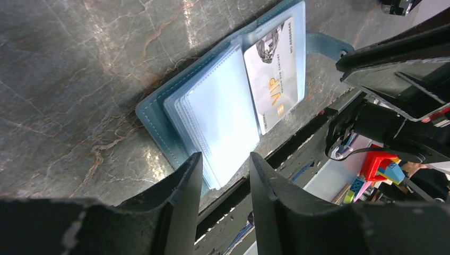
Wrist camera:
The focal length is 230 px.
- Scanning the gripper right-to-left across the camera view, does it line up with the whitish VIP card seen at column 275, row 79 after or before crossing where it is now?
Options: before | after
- before
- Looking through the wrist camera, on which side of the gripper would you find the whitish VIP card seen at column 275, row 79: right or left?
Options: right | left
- right
